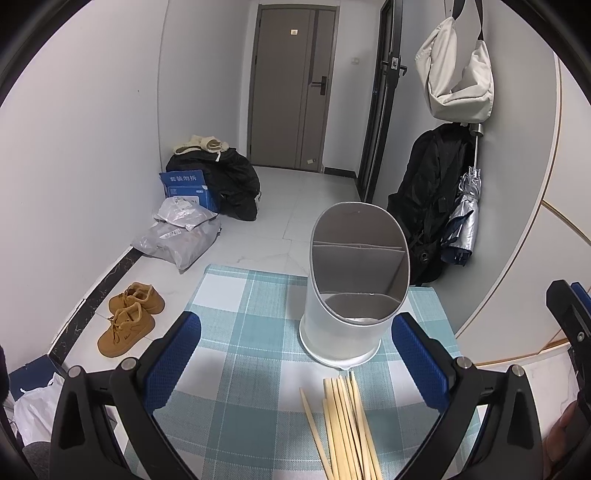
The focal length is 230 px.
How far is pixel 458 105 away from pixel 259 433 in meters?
0.625

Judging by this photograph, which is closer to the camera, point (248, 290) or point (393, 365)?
point (393, 365)

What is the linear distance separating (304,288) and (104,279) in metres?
0.957

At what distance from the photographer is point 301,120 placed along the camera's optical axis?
2.123 meters

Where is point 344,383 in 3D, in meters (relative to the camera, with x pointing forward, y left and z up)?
(0.248, -0.063, -0.165)

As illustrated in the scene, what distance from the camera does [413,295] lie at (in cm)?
38.3

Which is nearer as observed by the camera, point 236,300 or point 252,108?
point 236,300

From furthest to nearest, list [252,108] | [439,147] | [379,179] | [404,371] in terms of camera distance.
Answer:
[252,108], [379,179], [439,147], [404,371]

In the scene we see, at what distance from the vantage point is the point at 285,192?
1.854 metres

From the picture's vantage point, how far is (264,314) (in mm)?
331

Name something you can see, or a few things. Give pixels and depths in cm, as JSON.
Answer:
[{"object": "upright white holder", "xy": [351, 295], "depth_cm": 22.3}, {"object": "checked cloth", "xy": [240, 332], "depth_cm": 29.8}]

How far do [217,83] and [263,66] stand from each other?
0.729m

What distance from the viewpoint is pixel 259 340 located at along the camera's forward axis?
292 millimetres

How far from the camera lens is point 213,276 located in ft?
1.256

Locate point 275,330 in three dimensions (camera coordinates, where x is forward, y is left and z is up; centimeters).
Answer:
(31.0, 2.7, -11.2)

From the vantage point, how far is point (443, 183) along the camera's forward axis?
1.345 feet

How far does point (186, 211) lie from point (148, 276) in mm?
394

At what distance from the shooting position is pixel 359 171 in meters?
2.242
